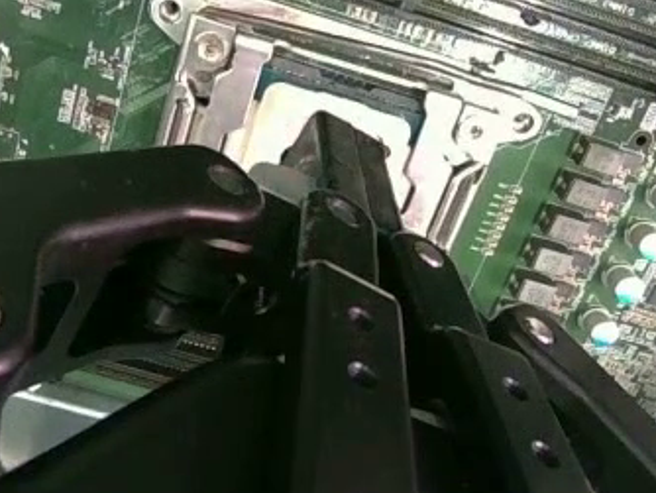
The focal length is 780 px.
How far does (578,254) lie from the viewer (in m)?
0.223

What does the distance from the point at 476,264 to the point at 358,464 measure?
15.8 cm

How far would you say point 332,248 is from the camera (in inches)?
4.35

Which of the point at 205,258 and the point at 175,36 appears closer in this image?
the point at 205,258

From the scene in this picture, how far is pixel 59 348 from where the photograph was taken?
0.095m

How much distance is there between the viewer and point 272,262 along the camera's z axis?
0.367 feet

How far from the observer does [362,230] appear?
122 mm

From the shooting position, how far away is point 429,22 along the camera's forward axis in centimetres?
19.1

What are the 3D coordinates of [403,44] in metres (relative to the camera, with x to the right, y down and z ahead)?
(0.019, -0.051, 0.193)

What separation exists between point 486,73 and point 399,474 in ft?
0.473

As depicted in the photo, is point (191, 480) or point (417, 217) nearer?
point (191, 480)

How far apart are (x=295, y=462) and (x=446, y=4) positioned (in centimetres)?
14.7

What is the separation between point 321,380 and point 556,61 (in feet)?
0.471

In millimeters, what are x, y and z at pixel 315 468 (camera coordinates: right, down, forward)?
(-1, 19, 68)

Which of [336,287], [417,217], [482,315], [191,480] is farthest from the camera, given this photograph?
[482,315]

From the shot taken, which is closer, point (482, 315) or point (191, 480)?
point (191, 480)

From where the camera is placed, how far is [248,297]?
112mm

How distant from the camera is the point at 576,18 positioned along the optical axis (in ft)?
0.629

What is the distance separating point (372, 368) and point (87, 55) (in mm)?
141

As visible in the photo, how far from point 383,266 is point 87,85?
4.40 inches

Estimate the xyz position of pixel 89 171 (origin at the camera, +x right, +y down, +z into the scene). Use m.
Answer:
(-0.030, -0.009, 0.096)

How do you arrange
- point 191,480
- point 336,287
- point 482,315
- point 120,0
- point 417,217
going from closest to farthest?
point 191,480 < point 336,287 < point 120,0 < point 417,217 < point 482,315

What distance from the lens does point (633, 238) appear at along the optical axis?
0.217m
